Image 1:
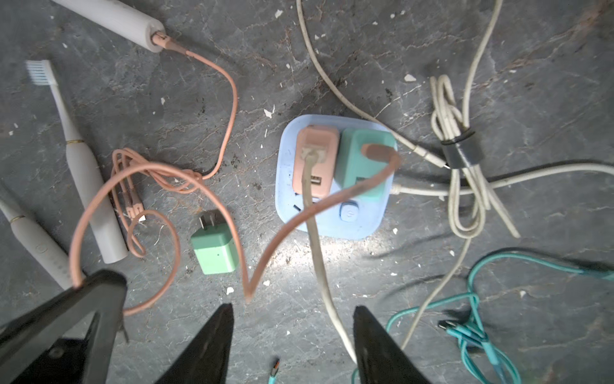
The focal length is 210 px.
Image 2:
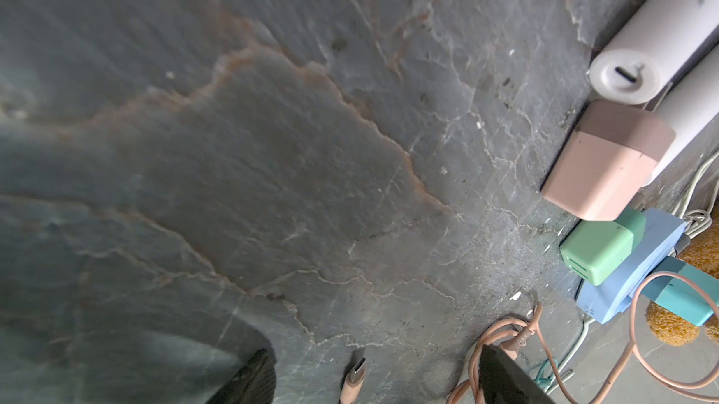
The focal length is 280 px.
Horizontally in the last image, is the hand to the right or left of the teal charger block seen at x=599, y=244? left
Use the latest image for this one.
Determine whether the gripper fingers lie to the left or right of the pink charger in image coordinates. left
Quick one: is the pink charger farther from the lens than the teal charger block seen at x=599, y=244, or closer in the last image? closer
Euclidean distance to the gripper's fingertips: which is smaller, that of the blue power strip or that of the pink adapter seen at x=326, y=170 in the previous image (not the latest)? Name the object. pink adapter
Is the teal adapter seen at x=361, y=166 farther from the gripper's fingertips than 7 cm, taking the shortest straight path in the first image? Yes.
